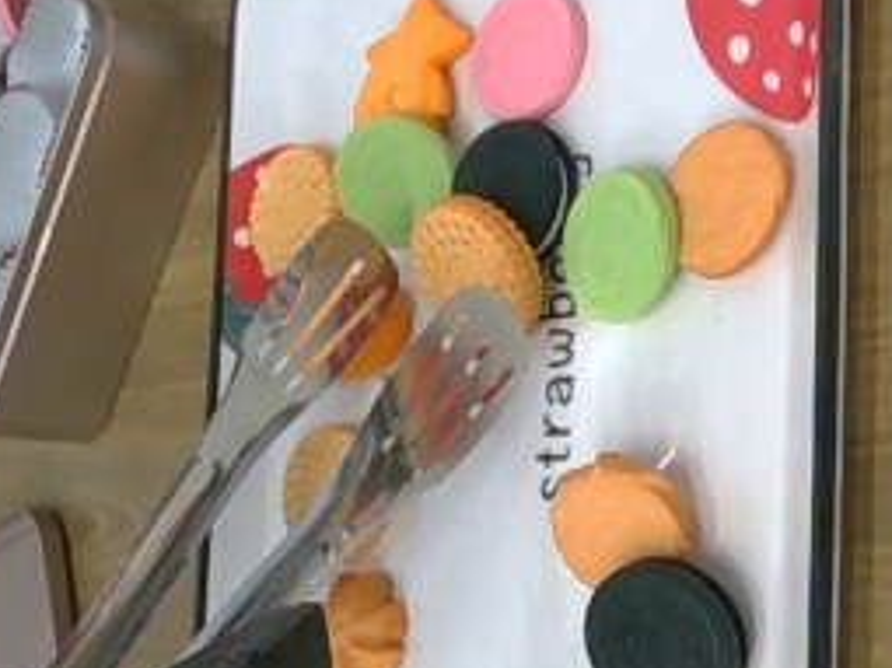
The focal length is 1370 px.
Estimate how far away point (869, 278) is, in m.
0.360
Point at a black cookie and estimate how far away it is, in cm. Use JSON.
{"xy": [666, 631], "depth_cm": 36.3}
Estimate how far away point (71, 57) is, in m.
0.569
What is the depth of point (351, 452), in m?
0.450
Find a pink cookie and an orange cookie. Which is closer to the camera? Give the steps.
Pink cookie: pixel (533, 43), depth: about 43.1 cm
Orange cookie: pixel (617, 515), depth: about 37.8 cm
Comparison: 37.8 < 43.1
Answer: orange cookie
